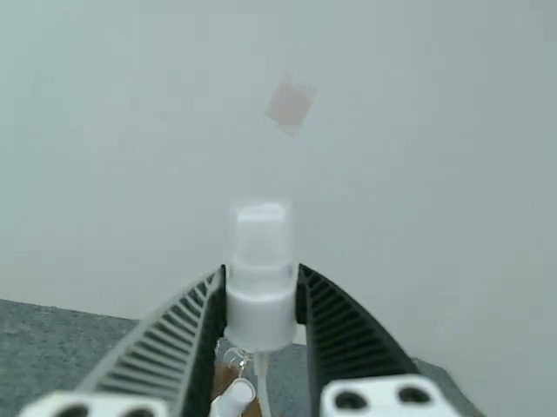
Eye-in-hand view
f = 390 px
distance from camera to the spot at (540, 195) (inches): 32.4
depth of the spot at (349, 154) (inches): 25.8
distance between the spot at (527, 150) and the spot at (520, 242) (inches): 8.0
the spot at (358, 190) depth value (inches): 27.0
